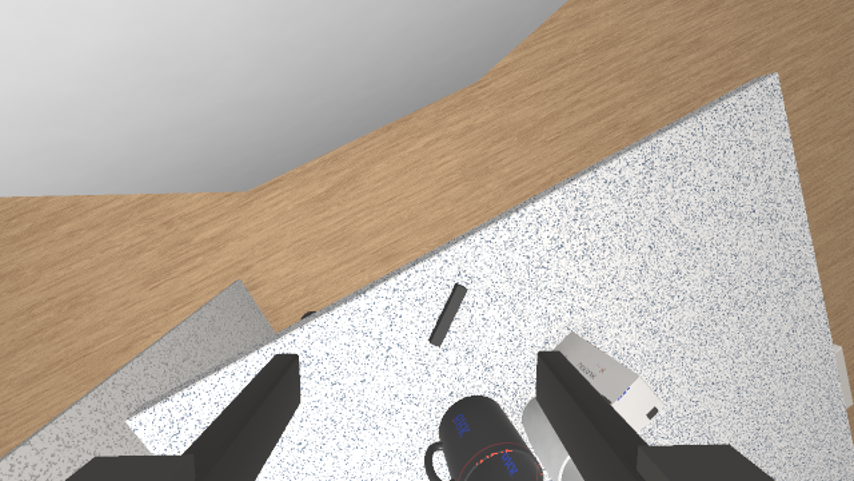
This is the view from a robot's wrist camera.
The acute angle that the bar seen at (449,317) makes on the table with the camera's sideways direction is 64 deg.
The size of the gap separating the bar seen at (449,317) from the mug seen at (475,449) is 8.7 centimeters.
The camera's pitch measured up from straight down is 14 deg.
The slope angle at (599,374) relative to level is 90 deg.
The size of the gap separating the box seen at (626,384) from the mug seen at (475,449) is 9.3 centimeters.
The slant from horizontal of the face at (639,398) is 0 deg.
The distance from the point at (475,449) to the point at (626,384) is 17.6 centimeters.
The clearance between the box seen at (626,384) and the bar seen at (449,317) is 15.4 centimeters.
